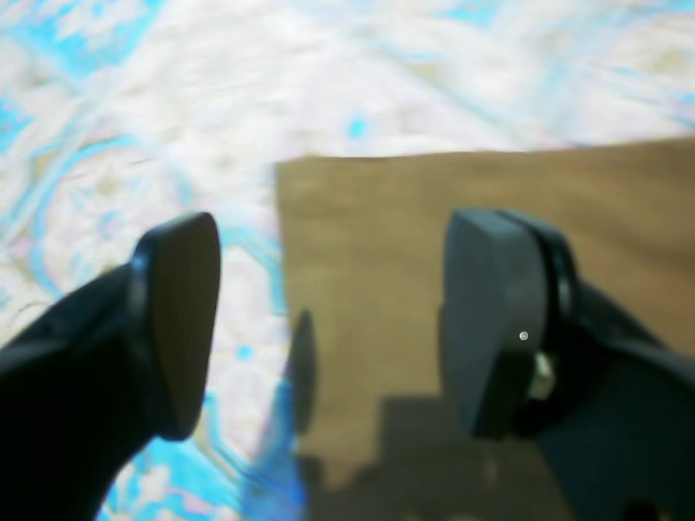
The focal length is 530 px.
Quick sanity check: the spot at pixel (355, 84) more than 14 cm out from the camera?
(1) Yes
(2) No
1
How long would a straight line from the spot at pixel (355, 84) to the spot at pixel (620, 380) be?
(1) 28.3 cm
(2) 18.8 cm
2
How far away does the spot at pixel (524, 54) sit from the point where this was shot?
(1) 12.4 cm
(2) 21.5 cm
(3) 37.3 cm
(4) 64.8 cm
2
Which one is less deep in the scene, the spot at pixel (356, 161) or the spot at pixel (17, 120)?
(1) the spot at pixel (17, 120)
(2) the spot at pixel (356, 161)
2
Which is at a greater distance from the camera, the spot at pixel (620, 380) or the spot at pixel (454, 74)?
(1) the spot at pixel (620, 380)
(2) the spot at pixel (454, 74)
2
